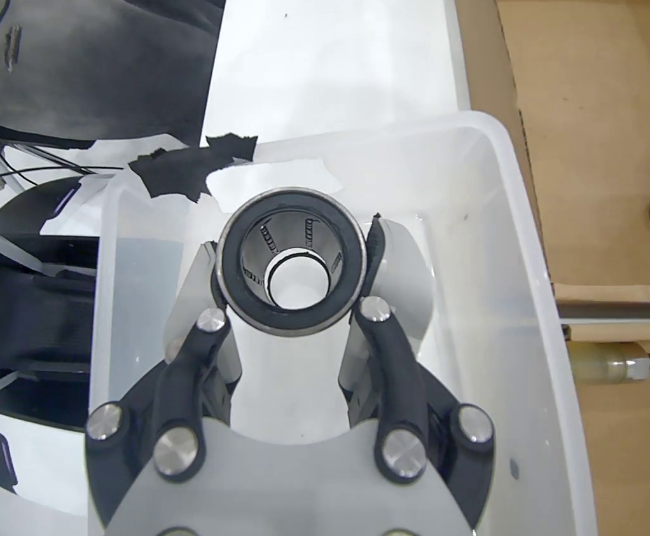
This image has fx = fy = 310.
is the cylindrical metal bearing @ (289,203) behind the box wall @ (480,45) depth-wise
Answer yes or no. No.
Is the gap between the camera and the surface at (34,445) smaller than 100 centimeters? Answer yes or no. Yes.
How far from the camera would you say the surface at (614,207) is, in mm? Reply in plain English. The distance between the lens and the surface at (614,207) is 214 millimeters.
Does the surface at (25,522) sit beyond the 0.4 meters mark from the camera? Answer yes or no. Yes.
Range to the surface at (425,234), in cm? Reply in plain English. Seen from the camera, the surface at (425,234) lies at a depth of 22.5 centimeters.
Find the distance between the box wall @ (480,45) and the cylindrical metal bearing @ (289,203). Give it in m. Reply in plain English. The actual distance between the box wall @ (480,45) and the cylindrical metal bearing @ (289,203) is close to 0.214 meters.
